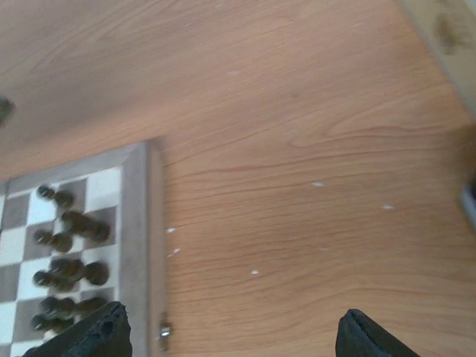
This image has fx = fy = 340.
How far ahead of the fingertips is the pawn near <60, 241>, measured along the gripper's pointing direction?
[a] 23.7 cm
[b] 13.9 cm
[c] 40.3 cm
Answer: b
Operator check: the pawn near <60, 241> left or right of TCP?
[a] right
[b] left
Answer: b
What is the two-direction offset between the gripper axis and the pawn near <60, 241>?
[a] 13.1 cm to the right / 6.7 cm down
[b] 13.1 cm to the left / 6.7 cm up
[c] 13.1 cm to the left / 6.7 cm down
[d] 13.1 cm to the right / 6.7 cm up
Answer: c
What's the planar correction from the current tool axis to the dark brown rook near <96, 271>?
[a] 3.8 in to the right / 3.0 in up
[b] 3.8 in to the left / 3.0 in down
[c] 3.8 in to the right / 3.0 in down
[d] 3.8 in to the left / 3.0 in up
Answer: b
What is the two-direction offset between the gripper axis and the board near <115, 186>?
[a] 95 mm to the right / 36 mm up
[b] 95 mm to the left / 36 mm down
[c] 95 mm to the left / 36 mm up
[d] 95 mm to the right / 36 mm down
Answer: b
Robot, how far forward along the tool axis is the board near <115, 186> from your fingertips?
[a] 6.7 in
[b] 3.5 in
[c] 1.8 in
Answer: a
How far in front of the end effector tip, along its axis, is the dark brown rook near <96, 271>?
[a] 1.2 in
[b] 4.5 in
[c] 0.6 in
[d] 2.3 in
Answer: b
